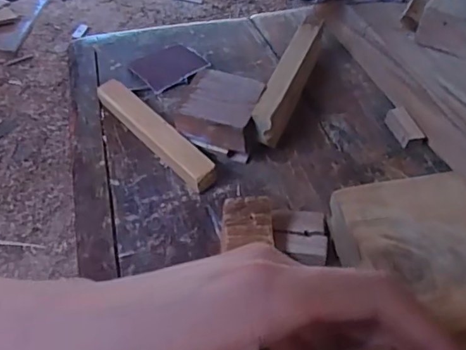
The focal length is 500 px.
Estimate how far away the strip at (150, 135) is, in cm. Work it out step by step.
Endpoints: (104, 82), (211, 185)
Real size ≈ 10.8 cm
Apparent size = √((211 − 104)² + (185 − 82)²) = 149 px
Distance from the camera = focal length × real size ÷ apparent size = 500 × 10.8 ÷ 149 = 36.2 cm
